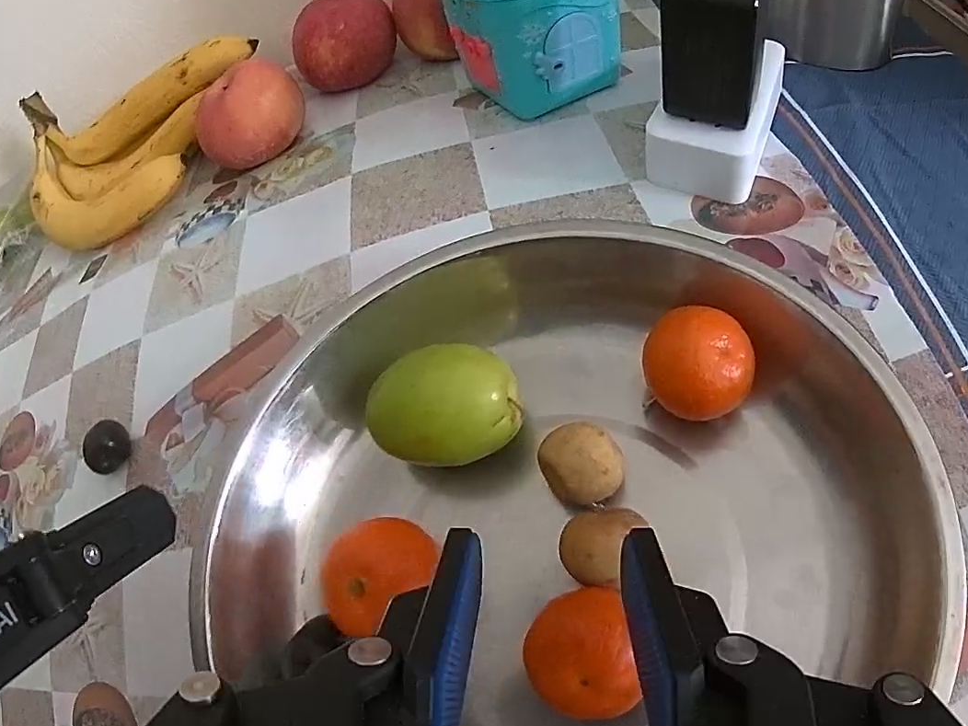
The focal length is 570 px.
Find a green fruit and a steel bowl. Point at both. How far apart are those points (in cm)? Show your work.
Green fruit: at (443, 418), depth ≈ 16.7 cm
Steel bowl: at (944, 503), depth ≈ 12.8 cm
Gap in the image plane ≈ 14.5 cm
Depth gap = 16.7 - 12.8 = 3.9 cm
Straight-line distance = sqrt(gap in the image plane^2 + depth gap^2) = sqrt(14.5^2 + 3.9^2) = 15.0 cm
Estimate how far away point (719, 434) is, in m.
0.182
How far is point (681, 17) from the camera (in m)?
0.171
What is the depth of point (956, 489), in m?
0.159
